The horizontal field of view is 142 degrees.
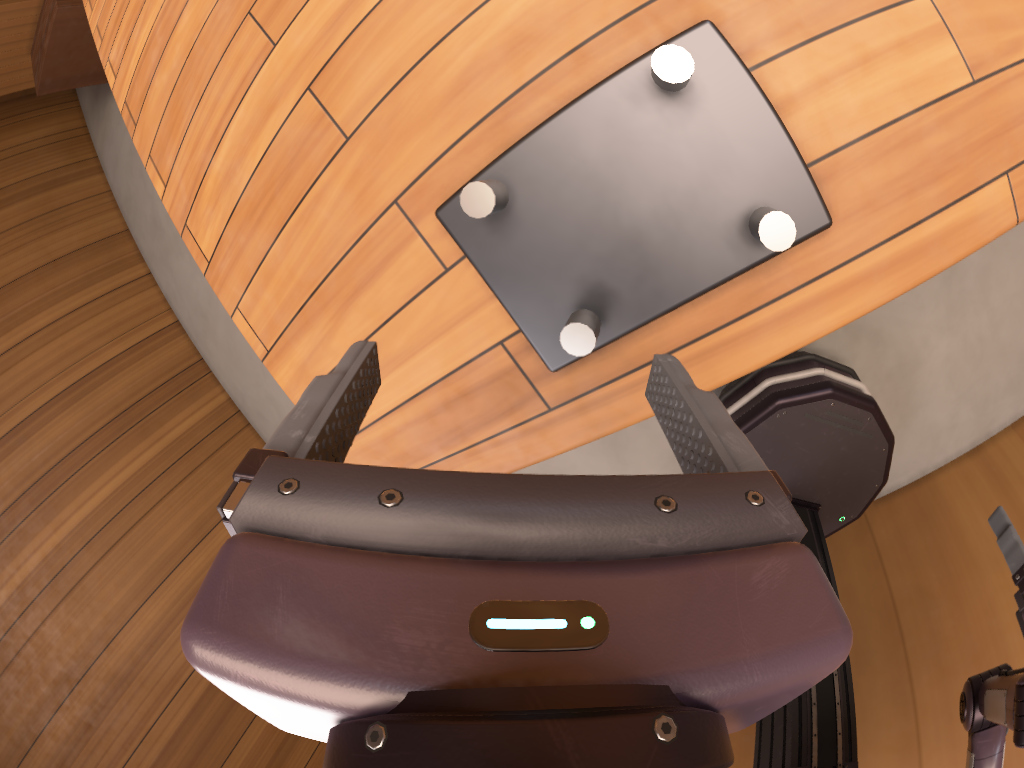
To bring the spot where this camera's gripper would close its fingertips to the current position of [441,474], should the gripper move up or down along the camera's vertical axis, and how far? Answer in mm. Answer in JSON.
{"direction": "down", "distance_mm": 23}

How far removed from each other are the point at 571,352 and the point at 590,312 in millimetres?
27

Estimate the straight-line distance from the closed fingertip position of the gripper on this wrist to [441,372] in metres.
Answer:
0.15

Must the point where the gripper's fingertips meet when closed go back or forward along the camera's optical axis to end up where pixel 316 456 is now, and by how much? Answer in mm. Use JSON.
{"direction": "back", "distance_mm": 61}

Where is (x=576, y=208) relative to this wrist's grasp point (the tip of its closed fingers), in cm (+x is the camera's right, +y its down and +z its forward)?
(3.4, -8.9, 4.6)

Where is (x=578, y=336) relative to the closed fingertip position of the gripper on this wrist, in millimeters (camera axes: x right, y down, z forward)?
(34, -19, 57)

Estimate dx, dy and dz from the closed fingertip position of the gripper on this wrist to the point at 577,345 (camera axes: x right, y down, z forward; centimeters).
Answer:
(3.4, -1.5, 6.0)

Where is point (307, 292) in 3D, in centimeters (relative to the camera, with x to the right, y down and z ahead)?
(-17.1, -7.6, 31.1)

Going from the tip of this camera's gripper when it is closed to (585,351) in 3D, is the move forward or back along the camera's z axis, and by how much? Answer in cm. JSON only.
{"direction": "forward", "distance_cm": 6.0}

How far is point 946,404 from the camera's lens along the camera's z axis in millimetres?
771

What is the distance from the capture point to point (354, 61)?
0.20m

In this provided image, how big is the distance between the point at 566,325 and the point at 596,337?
0.02m

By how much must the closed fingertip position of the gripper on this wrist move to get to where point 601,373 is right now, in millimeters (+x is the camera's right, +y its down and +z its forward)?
(57, -1, 101)

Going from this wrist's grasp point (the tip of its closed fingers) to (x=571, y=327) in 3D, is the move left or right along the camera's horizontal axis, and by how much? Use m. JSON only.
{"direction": "right", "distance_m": 0.030}

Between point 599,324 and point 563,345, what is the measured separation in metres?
0.03

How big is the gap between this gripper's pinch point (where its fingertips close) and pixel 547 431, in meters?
0.15

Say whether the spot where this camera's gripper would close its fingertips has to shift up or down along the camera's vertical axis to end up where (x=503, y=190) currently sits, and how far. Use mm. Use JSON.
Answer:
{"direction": "up", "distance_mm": 99}

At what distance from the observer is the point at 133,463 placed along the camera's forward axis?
1.31 m

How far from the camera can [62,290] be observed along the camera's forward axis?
1.16 meters

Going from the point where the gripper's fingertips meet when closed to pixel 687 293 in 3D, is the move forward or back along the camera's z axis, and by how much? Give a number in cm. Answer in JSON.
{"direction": "forward", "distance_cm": 4.9}
